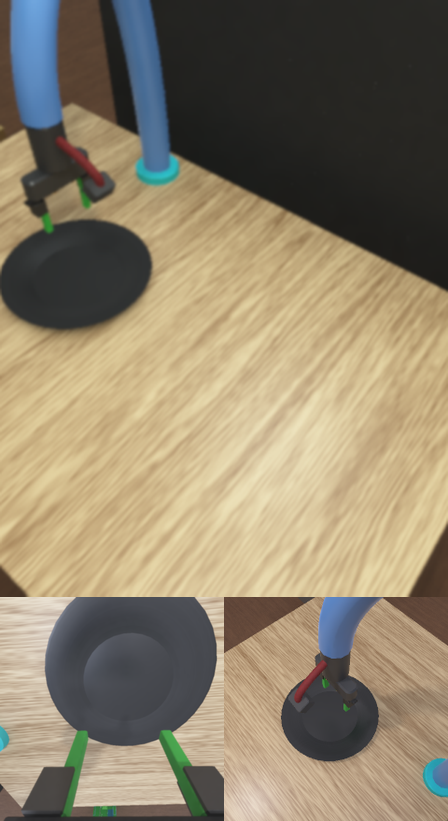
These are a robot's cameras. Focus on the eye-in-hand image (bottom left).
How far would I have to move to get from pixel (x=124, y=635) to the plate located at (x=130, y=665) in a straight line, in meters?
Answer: roughly 0.043 meters
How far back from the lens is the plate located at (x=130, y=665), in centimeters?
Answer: Somewhere near 19.8 centimeters.
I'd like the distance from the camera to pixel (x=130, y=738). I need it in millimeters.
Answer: Approximately 260 millimeters.
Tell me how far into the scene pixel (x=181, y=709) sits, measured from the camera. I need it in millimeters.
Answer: Depth: 226 millimeters.
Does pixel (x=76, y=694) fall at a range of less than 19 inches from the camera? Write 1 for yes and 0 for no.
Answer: 1
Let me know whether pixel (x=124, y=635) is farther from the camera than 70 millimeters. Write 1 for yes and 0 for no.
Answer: 1
